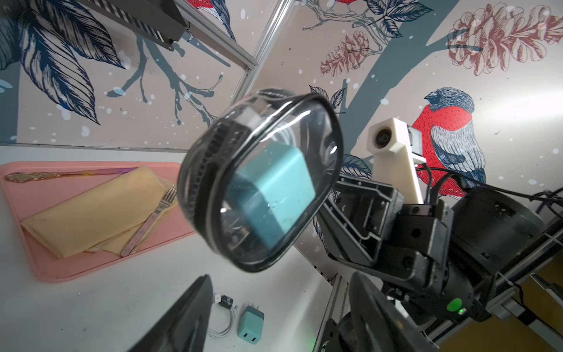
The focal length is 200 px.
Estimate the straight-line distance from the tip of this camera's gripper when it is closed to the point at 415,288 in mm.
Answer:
91

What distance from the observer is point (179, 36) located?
16.64 inches

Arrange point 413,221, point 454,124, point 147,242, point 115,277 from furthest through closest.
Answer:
point 454,124 > point 147,242 > point 115,277 > point 413,221

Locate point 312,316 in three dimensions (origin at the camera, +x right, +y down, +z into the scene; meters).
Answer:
(0.082, 0.348, 0.509)

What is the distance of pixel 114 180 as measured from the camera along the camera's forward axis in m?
0.463

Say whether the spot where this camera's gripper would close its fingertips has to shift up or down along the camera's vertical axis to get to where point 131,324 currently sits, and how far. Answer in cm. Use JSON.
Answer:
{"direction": "down", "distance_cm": 16.6}

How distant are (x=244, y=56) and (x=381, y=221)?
0.774 meters

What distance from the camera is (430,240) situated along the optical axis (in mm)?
133

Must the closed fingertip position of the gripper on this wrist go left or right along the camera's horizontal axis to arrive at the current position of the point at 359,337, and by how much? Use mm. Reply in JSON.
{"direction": "right", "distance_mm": 35}

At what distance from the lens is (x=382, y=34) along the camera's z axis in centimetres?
61.5

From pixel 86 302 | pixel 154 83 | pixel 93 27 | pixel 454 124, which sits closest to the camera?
pixel 86 302

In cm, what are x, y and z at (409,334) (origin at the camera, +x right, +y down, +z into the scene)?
(4.0, 4.7, 6.1)

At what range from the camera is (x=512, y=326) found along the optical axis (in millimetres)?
520

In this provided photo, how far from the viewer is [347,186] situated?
6.21 inches

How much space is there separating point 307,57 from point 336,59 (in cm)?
11.1

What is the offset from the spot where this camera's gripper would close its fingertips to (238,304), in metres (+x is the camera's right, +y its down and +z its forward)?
(-0.088, 0.214, 0.327)

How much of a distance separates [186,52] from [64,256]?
22.24 inches

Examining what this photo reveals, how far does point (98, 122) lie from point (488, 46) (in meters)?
1.056

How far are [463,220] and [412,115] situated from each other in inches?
19.79

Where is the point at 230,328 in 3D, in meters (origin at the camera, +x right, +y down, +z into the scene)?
(-0.094, 0.278, 0.377)

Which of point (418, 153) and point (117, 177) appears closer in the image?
point (418, 153)

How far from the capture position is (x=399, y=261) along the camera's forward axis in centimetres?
13.3

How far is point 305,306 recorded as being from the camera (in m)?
0.524

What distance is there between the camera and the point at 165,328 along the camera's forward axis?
6.4 centimetres

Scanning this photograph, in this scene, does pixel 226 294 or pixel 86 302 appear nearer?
pixel 86 302

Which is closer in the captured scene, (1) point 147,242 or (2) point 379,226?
(2) point 379,226

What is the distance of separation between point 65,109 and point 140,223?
1.094 feet
